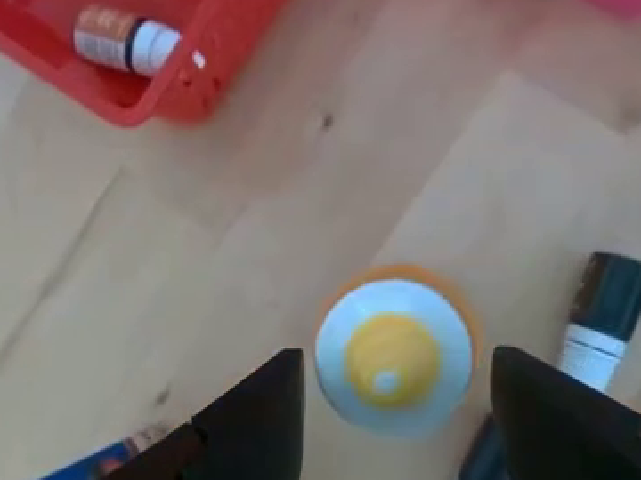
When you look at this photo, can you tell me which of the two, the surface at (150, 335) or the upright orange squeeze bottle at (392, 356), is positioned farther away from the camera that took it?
The surface at (150, 335).
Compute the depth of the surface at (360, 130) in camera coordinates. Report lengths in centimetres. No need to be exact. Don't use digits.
Twenty centimetres.
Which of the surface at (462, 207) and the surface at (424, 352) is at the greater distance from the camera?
The surface at (462, 207).
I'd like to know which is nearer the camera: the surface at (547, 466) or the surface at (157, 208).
The surface at (547, 466).
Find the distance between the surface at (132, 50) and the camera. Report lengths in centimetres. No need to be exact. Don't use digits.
Nineteen centimetres.
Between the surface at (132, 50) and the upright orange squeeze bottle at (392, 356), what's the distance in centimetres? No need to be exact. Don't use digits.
Fifteen centimetres.
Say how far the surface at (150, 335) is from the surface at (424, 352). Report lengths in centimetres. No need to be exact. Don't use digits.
Thirteen centimetres.
